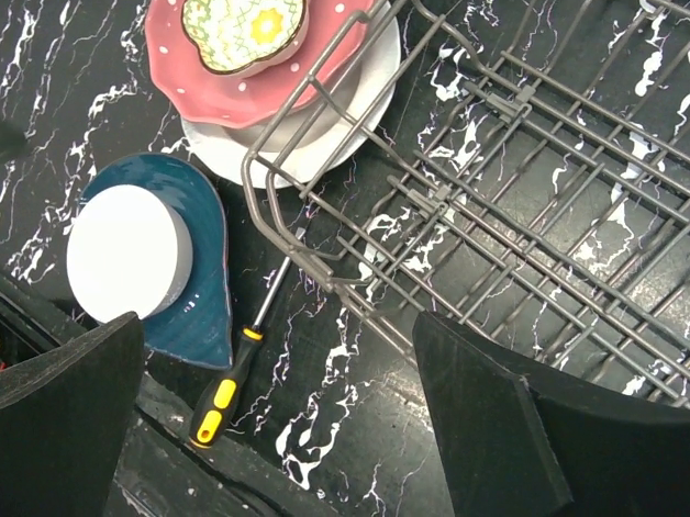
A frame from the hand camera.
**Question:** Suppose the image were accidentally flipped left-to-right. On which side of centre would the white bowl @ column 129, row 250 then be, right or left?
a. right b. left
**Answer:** a

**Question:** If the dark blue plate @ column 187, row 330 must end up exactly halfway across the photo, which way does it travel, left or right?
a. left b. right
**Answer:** b

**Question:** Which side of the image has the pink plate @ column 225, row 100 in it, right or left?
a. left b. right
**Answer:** a

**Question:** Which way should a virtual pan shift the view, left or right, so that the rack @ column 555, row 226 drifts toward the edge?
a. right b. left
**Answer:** b

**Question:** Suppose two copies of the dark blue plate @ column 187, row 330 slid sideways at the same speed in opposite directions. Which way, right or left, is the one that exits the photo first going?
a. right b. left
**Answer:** b

